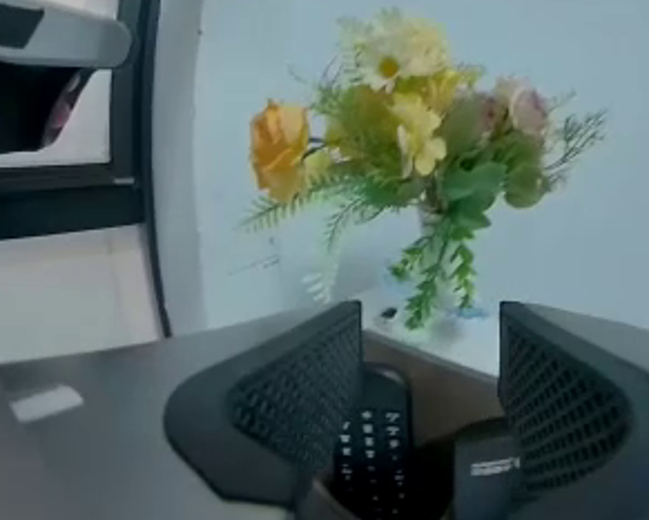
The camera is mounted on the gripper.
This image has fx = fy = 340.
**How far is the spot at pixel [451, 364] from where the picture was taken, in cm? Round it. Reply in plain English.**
The distance between the camera and the spot at pixel [451, 364] comes out to 17 cm.

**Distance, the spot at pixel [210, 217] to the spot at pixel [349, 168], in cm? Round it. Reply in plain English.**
A straight line from the spot at pixel [210, 217] to the spot at pixel [349, 168] would be 22 cm long.

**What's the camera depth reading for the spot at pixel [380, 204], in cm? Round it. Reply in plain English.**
Seen from the camera, the spot at pixel [380, 204] lies at a depth of 24 cm.

